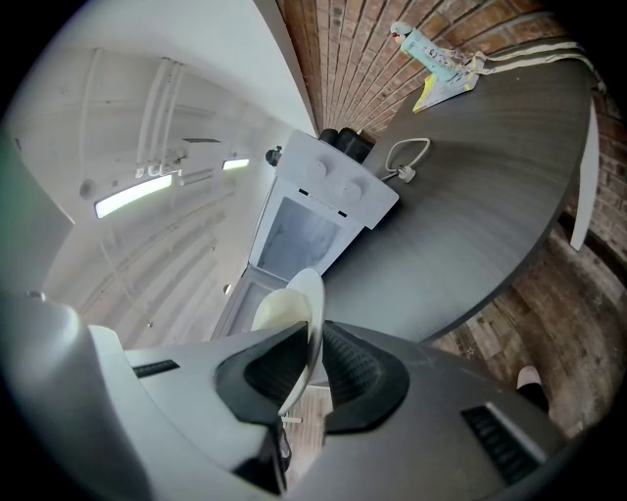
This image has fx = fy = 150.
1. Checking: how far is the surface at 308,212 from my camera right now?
about 14 in
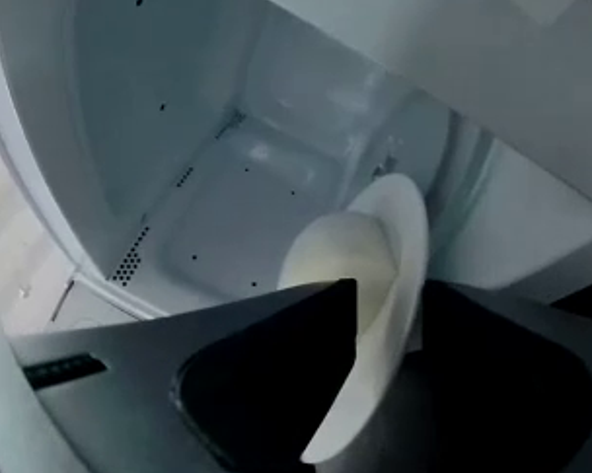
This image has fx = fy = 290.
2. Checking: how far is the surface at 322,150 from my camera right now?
about 16 in
